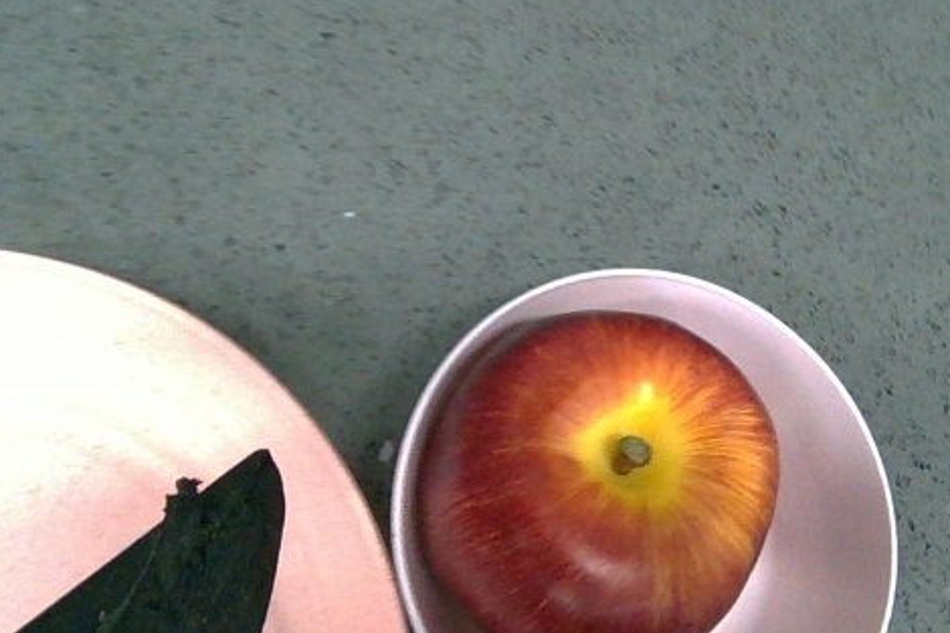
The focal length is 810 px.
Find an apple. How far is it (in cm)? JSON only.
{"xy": [599, 482], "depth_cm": 15.5}
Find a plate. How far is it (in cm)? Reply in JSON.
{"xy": [59, 393], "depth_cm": 19.7}
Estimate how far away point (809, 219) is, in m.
0.280
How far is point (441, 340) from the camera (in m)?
0.235
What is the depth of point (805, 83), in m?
0.303
